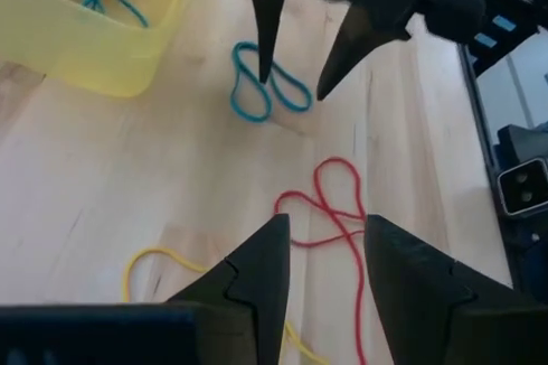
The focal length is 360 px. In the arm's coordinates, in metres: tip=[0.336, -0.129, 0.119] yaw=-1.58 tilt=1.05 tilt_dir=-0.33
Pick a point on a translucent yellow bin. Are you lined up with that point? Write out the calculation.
Translucent yellow bin: pixel (93, 49)
Going straight down, the gripper lands at: (216, 310)
Gap right in the image ~ -0.093 m
Gap up in the image ~ 0.108 m
Image right, in the arm's axes = (cos(yaw), sin(yaw)) = (cos(-1.58), sin(-1.58)) = (-0.009, -1.000)
Image up, in the arm's axes = (-sin(yaw), cos(yaw)) = (1.000, -0.009)
Move = gap right * image right + gap up * image up = -0.093 * (-0.009, -1.000) + 0.108 * (1.000, -0.009) = (0.109, 0.092) m
New position = tip + move = (0.336, -0.129) + (0.109, 0.092) = (0.445, -0.037) m
Distance to move = sqrt(0.109**2 + 0.092**2) = 0.143 m
Lined up (within 0.02 m)? 0.143 >= 0.02, so no
